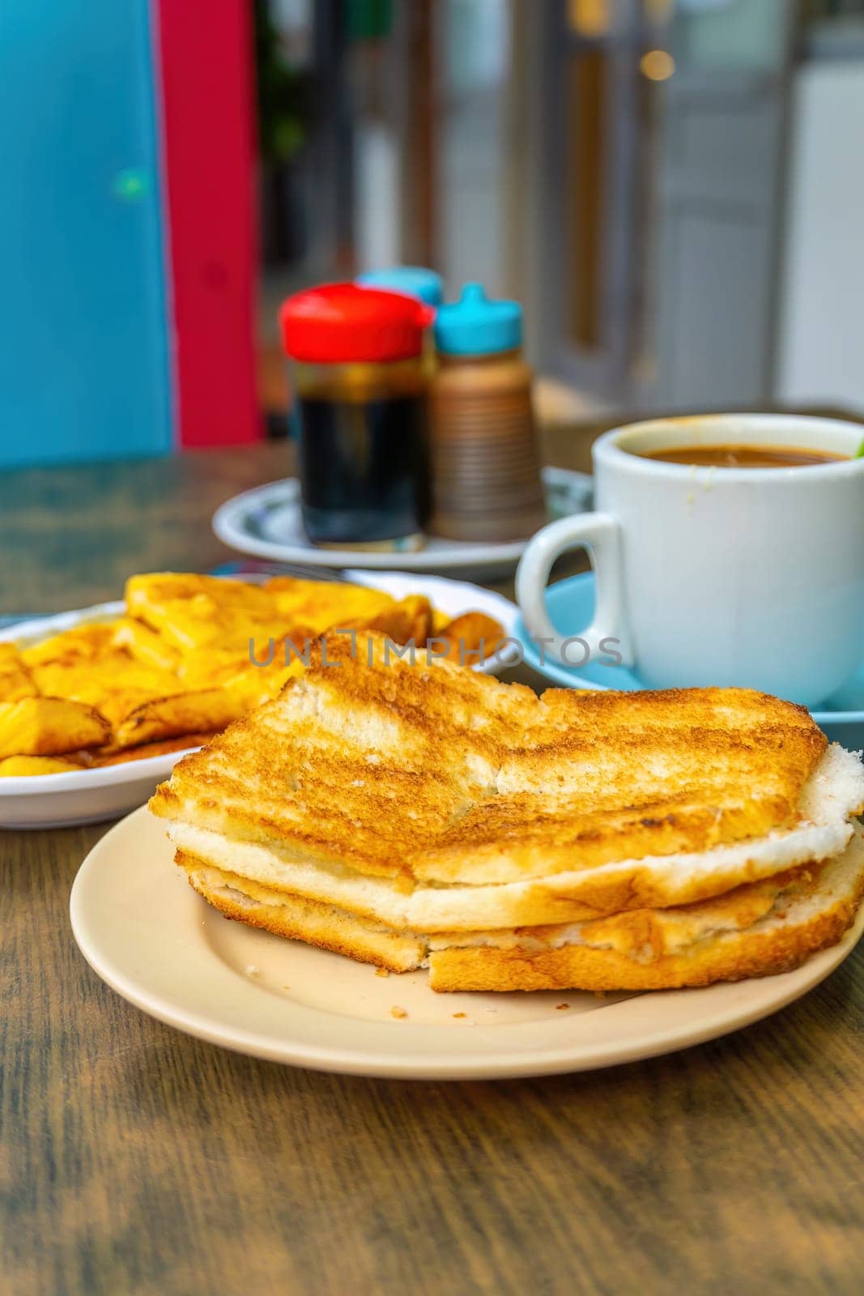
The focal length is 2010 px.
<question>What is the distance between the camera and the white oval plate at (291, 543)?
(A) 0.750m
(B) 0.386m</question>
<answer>(A) 0.750m</answer>
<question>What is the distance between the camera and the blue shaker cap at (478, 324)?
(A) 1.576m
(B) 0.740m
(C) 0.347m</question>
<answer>(B) 0.740m</answer>
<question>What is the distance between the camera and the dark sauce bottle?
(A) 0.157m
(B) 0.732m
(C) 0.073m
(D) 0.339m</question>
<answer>(B) 0.732m</answer>
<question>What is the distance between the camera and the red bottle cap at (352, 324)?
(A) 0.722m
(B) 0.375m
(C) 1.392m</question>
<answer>(A) 0.722m</answer>
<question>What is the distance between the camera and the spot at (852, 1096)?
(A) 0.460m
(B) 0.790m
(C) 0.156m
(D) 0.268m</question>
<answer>(A) 0.460m</answer>
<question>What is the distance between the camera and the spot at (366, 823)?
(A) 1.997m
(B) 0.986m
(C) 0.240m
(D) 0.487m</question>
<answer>(D) 0.487m</answer>
